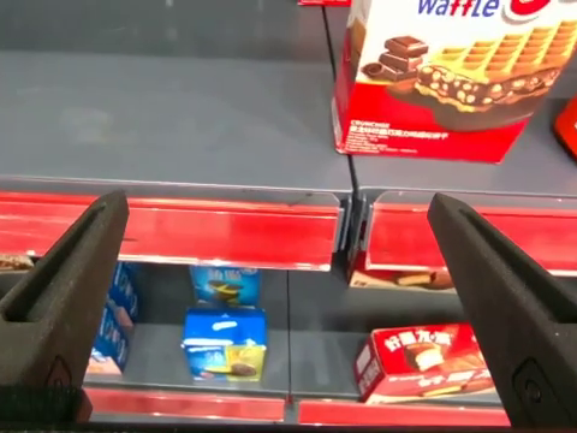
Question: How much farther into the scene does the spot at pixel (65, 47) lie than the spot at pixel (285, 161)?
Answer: 6.6 centimeters

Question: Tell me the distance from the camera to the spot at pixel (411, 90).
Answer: 21.4 centimeters

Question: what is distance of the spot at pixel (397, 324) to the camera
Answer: 64.5 centimeters

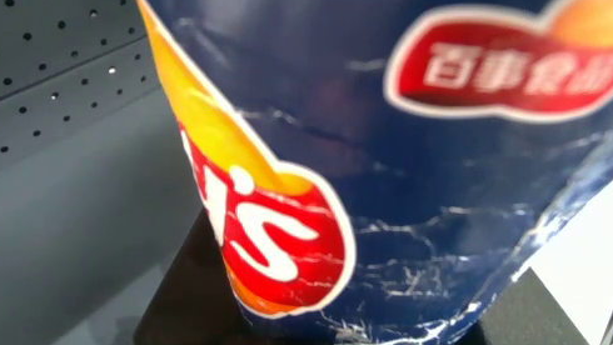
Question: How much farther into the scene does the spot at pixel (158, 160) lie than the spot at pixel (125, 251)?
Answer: 5.6 centimeters

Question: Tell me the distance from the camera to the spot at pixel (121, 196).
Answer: 30.1 centimeters

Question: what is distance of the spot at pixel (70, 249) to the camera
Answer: 26.8 centimeters

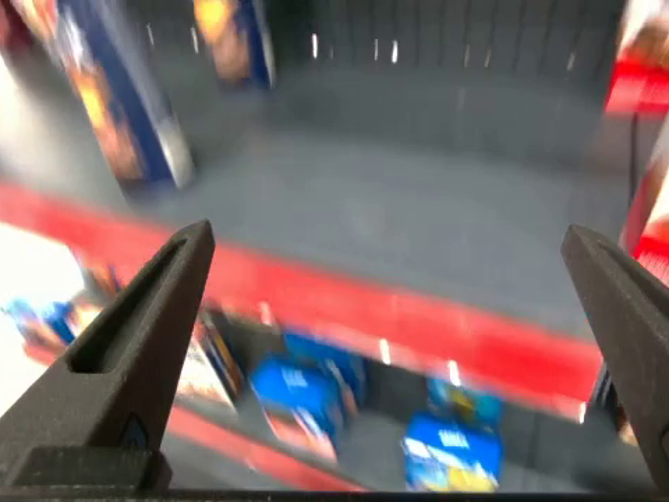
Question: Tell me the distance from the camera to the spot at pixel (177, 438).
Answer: 75.9 centimeters

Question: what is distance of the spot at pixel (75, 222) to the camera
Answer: 39.2 centimeters

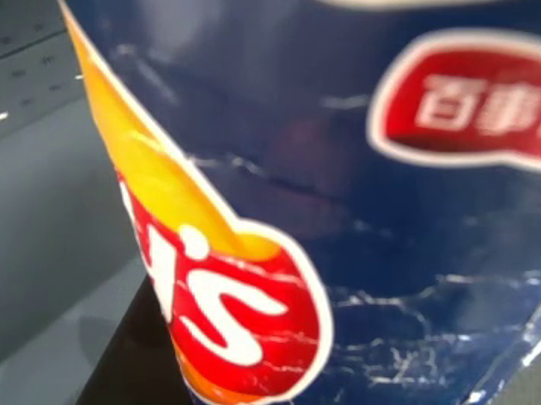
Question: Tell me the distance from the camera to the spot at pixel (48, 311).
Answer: 26.6 centimeters

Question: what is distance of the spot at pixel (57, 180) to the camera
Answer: 33.5 centimeters

